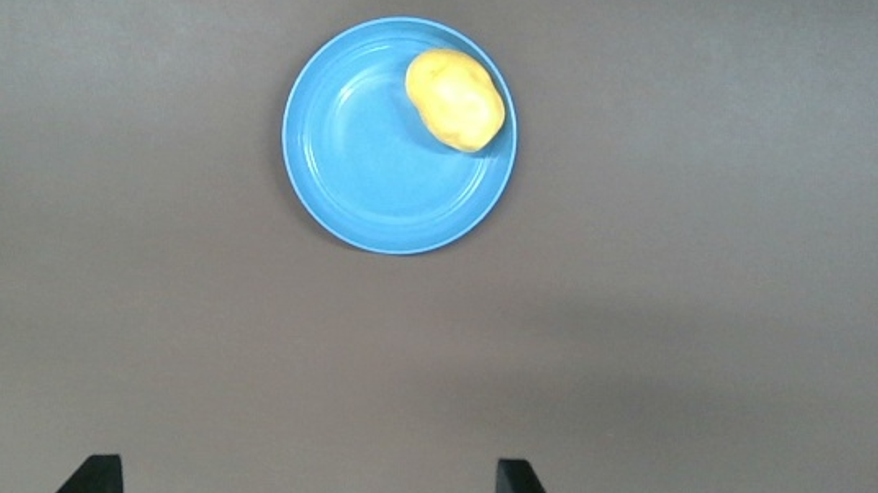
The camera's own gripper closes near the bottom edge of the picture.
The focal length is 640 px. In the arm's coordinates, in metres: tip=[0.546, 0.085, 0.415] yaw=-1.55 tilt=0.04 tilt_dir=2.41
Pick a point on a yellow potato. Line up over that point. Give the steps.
Yellow potato: pixel (454, 95)
Going straight down, the gripper lands at: (353, 244)
Offset right in the image ≈ 0.084 m
Offset up in the image ≈ 0.124 m
Image right, in the arm's axes = (cos(yaw), sin(yaw)) = (cos(-1.55), sin(-1.55)) = (0.021, -1.000)
Image up, in the arm's axes = (-sin(yaw), cos(yaw)) = (1.000, 0.021)
Move = offset right × image right + offset up × image up = 0.084 × (0.021, -1.000) + 0.124 × (1.000, 0.021) = (0.126, -0.081) m
New position = tip + move = (0.546, 0.085) + (0.126, -0.081) = (0.672, 0.004) m
Length of the move = √(0.126² + (-0.081)²) = 0.150 m
Lined up before moving (within 0.02 m)? 0.150 ≥ 0.02, so no
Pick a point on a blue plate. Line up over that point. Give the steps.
Blue plate: pixel (371, 172)
Going straight down, the gripper lands at: (353, 244)
Offset right in the image ≈ 0.016 m
Offset up in the image ≈ 0.062 m
Image right, in the arm's axes = (cos(yaw), sin(yaw)) = (cos(-1.55), sin(-1.55)) = (0.021, -1.000)
Image up, in the arm's axes = (-sin(yaw), cos(yaw)) = (1.000, 0.021)
Move = offset right × image right + offset up × image up = 0.016 × (0.021, -1.000) + 0.062 × (1.000, 0.021) = (0.062, -0.015) m
New position = tip + move = (0.546, 0.085) + (0.062, -0.015) = (0.608, 0.070) m
Length of the move = √(0.062² + (-0.015)²) = 0.064 m
Lined up before moving (within 0.02 m)? 0.064 ≥ 0.02, so no
